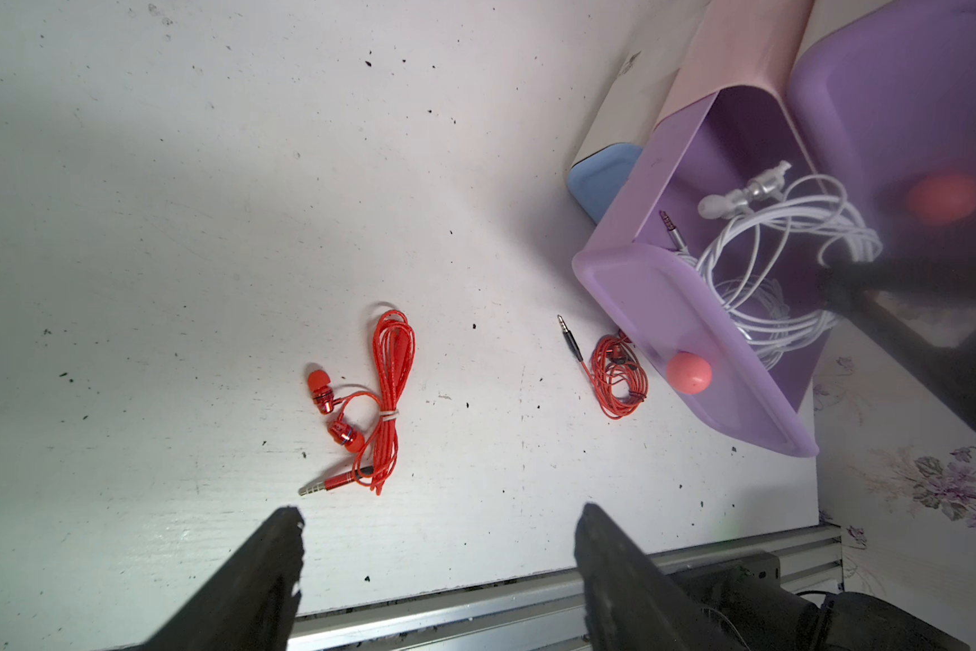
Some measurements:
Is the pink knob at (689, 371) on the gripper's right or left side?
right
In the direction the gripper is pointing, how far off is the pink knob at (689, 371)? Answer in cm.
12.4 centimeters
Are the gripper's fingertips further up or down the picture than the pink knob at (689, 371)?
down
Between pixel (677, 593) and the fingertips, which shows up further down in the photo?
pixel (677, 593)
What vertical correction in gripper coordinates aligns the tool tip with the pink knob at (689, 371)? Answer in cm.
4.5 centimeters down
